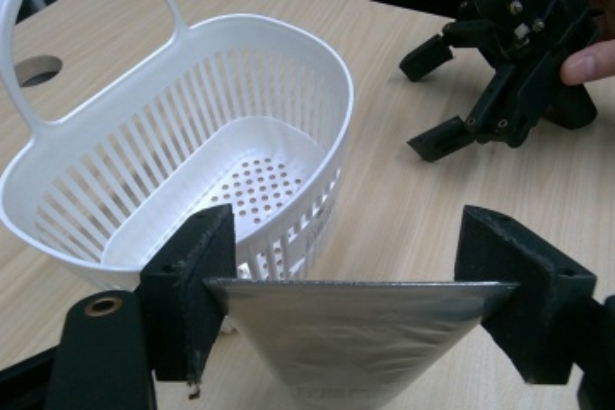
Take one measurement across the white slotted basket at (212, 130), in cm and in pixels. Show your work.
Actual span ~ 12.9 cm
Edge pixels: (28, 144), (344, 144)
Apparent span = 344 - 28 = 316 px
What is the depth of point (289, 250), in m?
0.16
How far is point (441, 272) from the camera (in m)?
0.23
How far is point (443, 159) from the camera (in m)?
0.28
